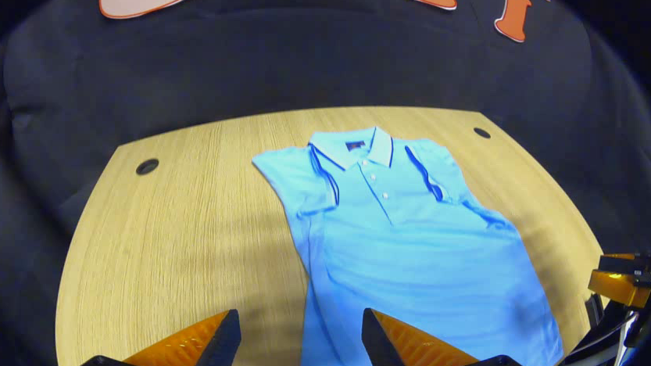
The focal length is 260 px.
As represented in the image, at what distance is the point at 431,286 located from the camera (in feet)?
0.89

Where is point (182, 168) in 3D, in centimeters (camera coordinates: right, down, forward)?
(-28.4, -4.3, 44.4)

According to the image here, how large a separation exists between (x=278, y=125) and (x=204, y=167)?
0.21 metres

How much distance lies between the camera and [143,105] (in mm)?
453

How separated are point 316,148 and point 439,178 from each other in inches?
9.48

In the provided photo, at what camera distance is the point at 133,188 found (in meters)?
0.40

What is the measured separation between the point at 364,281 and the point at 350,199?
15.2 centimetres

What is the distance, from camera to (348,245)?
1.037ft

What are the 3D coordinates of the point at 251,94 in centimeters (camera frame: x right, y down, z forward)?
(-16.7, -24.4, 54.1)

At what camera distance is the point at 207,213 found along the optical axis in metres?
0.35

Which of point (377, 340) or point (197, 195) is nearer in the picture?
point (377, 340)

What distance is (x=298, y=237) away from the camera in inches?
12.75

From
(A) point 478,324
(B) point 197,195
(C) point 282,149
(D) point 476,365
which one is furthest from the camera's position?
(C) point 282,149

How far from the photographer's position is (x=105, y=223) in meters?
0.32

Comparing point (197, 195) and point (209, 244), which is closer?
point (209, 244)

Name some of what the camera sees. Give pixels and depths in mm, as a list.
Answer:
- shirt (404, 246): 318 mm

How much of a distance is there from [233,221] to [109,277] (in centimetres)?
22.8

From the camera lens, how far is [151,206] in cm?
36.2
